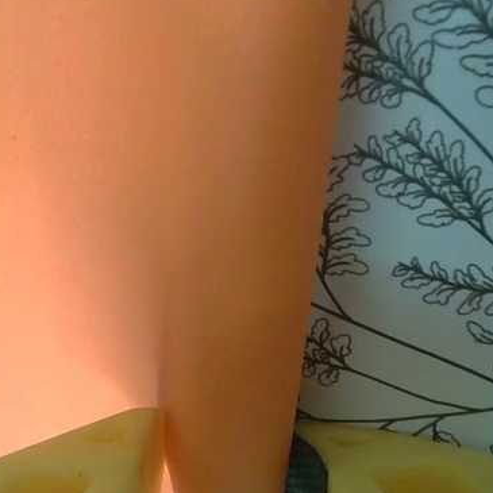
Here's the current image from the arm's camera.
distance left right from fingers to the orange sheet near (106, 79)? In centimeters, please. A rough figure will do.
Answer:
2 cm to the left
